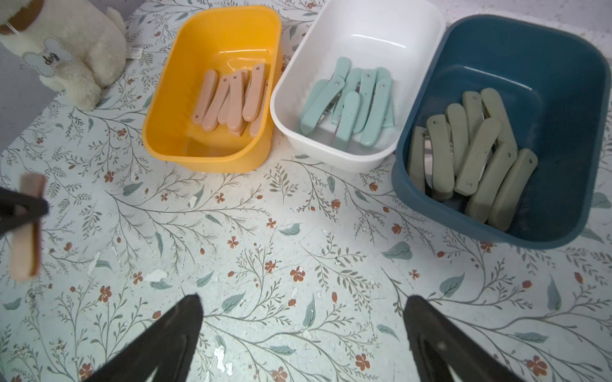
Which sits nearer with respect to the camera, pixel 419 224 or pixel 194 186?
pixel 419 224

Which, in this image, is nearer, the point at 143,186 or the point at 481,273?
the point at 481,273

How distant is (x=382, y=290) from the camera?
0.800ft

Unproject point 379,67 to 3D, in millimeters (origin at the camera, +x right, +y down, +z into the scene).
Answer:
(117, -170, 326)

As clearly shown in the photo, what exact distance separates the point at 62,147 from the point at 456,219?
1.966 feet

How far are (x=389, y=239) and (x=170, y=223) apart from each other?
29.8 cm

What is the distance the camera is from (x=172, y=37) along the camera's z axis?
1.414 feet

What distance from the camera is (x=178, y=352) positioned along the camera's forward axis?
81mm

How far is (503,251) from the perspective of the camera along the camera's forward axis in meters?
0.241

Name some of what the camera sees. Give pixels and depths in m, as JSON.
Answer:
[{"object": "blue box", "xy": [530, 49], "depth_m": 0.263}, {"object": "yellow box", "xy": [212, 23], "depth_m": 0.347}, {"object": "white box", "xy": [374, 30], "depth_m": 0.342}]

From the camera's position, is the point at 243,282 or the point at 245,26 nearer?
the point at 243,282

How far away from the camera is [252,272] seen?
0.269m

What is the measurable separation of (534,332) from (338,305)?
195 millimetres

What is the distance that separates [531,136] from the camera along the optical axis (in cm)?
27.3

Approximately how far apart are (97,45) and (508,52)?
2.079ft

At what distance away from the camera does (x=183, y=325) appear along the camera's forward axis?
0.082m

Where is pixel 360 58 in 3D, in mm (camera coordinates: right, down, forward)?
(94, -195, 347)

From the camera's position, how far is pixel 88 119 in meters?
0.389
